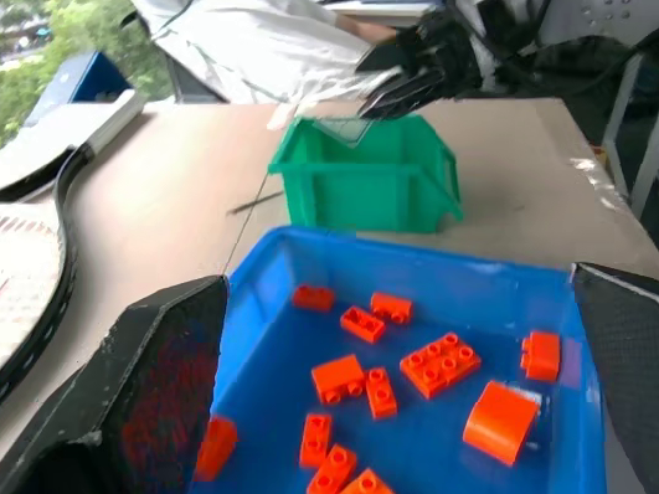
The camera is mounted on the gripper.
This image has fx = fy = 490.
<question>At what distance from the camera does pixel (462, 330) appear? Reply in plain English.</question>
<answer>Seen from the camera, pixel (462, 330) lies at a depth of 13.4 inches.</answer>
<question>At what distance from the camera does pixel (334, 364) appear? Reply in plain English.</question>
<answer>Seen from the camera, pixel (334, 364) lies at a depth of 12.3 inches.</answer>
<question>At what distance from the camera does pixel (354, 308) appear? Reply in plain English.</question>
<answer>Seen from the camera, pixel (354, 308) lies at a depth of 13.9 inches.</answer>
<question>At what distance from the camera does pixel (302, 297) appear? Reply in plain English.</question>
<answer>Seen from the camera, pixel (302, 297) lies at a depth of 14.8 inches.</answer>
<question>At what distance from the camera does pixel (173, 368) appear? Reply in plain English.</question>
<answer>Seen from the camera, pixel (173, 368) lies at a depth of 2.8 inches.</answer>
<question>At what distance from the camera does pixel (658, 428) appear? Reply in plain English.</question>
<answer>Seen from the camera, pixel (658, 428) lies at a depth of 2.7 inches.</answer>
